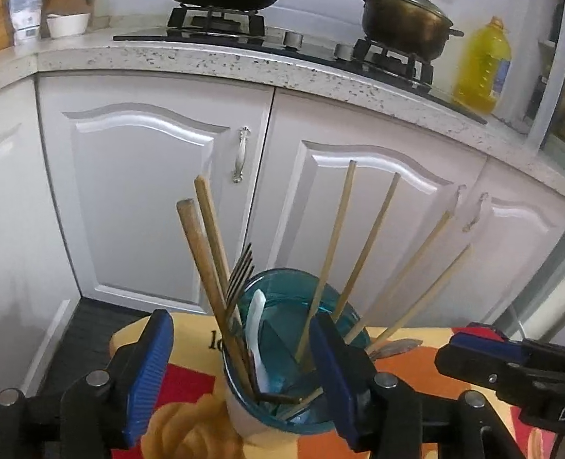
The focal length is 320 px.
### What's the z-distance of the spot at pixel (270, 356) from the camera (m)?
0.254 metres

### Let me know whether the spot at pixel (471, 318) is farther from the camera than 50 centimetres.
Yes

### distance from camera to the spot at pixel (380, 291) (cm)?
77.8 centimetres

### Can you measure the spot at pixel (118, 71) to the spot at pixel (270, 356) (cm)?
49.1 centimetres

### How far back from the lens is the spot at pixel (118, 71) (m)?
0.434 metres

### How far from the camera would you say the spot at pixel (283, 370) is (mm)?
252 millimetres

